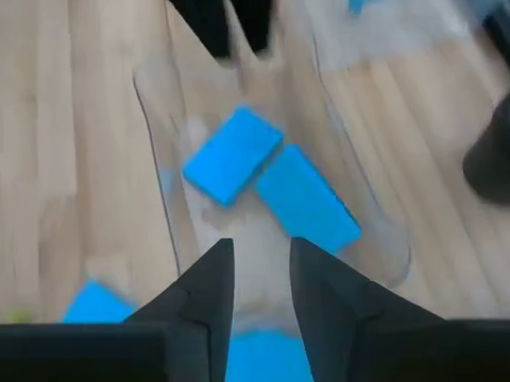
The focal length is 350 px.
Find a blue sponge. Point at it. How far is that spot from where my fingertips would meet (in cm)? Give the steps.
Where the fingertips would meet: pixel (264, 251), depth ≈ 10.9 cm
Blue sponge: pixel (220, 169), depth ≈ 36.4 cm
Ahead = object depth − fingertip depth = 36.4 − 10.9 = 25.5 cm
Right of the fingertips ≈ -2.2 cm
Down from the fingertips ≈ -4.4 cm
Distance = √(ahead² + right² + down²) = √(25.5² + (-2.2)² + (-4.4)²) = 26.0 cm
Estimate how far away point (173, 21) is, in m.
0.463
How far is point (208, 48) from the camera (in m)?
0.200
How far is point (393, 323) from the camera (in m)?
0.058
